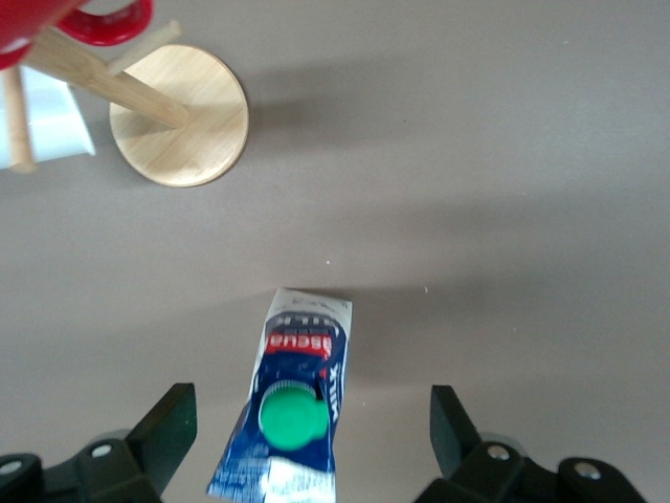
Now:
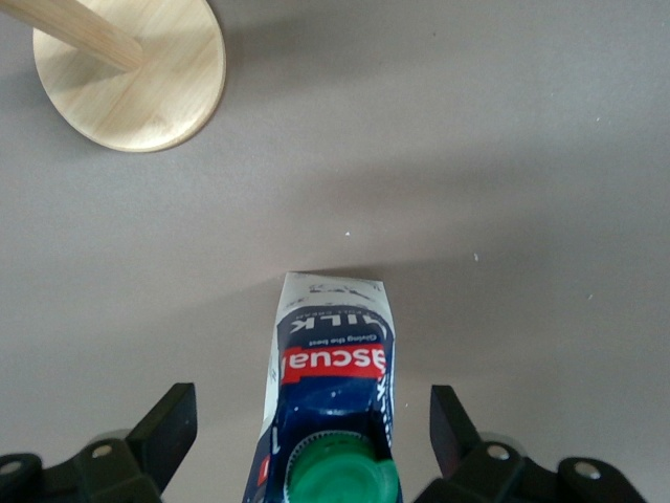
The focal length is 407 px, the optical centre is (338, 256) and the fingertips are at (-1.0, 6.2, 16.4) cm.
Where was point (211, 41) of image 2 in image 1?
[240, 112]
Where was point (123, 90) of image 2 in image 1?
[170, 141]
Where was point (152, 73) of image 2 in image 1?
[193, 131]
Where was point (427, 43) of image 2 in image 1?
[399, 126]
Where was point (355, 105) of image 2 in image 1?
[342, 166]
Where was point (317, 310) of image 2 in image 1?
[294, 314]
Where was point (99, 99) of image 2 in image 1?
[152, 146]
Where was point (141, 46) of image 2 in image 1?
[188, 112]
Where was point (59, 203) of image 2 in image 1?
[110, 219]
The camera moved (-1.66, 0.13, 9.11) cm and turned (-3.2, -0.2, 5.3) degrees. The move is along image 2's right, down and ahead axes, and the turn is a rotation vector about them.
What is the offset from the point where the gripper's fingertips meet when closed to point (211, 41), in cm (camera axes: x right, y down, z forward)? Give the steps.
Match in image 1: (240, 112)
Lens distortion: small
Corrected for the turn = (240, 112) rotated by (3.2, 0.2, -5.3) degrees = (225, 96)
Shift in y = 96 - 41 = 55 px
Pixels from centre = 96 - 256 = -160 px
Depth = (focal length * move down - pixels from centre * move ahead) / shift = (407 * 0.13 - (-160) * 9.11) / 55 = (52.91 - (-1457.6)) / 55 = 1510.51 / 55 = 27.5 cm
Right of the camera = (x - centre x) * depth / focal length = (211 - 338) * 27.5 / 407 = -8.6 cm
Down from the camera = (y - centre y) * depth / focal length = (41 - 256) * 27.5 / 407 = -14.5 cm
From the fingertips = (right, down, depth) - fingertips = (-8.6, -14.5, 27.5) - (-1.0, 6.2, 16.4) = (-7.6, -20.7, 11.1) cm
Between the fingers? no
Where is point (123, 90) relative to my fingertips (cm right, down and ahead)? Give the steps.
Match in image 1: (170, 141)
Lens distortion: small
Corrected for the turn = (170, 141) rotated by (3.2, 0.2, -5.3) degrees = (158, 133)
Shift in y = 133 - 90 = 43 px
Pixels from centre = 133 - 256 = -123 px
Depth = (focal length * move down - pixels from centre * move ahead) / shift = (407 * 0.13 - (-123) * 9.11) / 43 = (52.91 - (-1120.53)) / 43 = 1173.44 / 43 = 27.3 cm
Right of the camera: about -14.7 cm
Down from the camera: about -11.2 cm
From the fingertips = (right, down, depth) - fingertips = (-14.7, -11.2, 27.3) - (-1.0, 6.2, 16.4) = (-13.7, -17.4, 10.9) cm
Between the fingers? no
